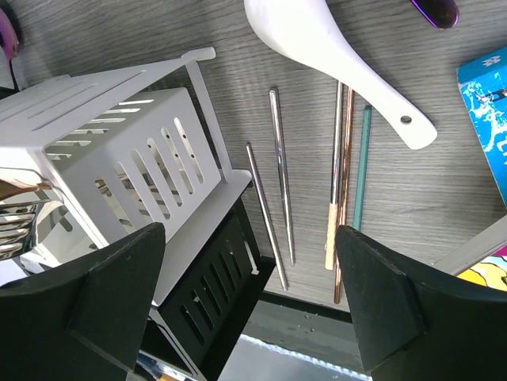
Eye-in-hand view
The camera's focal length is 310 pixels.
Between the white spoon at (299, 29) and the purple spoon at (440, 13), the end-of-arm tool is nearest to the white spoon.
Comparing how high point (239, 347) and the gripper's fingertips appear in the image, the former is lower.
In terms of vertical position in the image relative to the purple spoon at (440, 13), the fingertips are further down.
